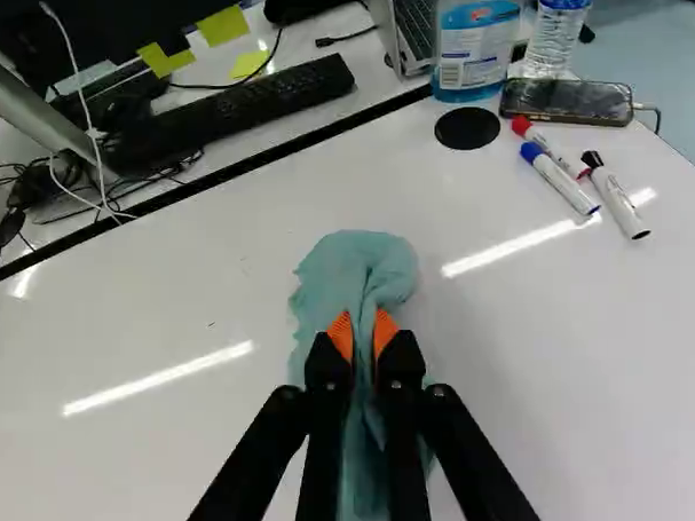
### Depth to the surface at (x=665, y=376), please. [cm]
Roughly 20.8 centimeters.

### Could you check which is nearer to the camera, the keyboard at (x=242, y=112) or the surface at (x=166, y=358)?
the surface at (x=166, y=358)

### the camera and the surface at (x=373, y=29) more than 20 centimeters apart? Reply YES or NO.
YES.

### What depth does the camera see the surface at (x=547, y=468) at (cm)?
Its depth is about 19.9 centimeters.

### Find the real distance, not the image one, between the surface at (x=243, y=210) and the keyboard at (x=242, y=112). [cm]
About 18.6 centimeters, straight-line.

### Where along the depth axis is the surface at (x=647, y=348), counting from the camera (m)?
Its depth is about 0.221 meters.

